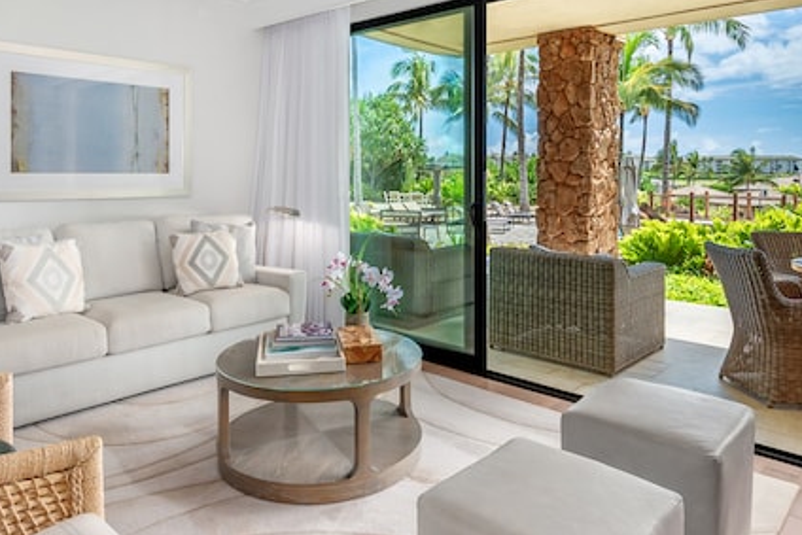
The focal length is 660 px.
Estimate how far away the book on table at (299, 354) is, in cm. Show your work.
Edges: (255, 359), (345, 358)
Actual span ~ 37.2 cm
Apparent span = sqrt((345 - 255)**2 + (359 - 358)**2) = 90 px
Distance = focal length * actual span / apparent span = 660 * 37.2 / 90 = 272.8 cm
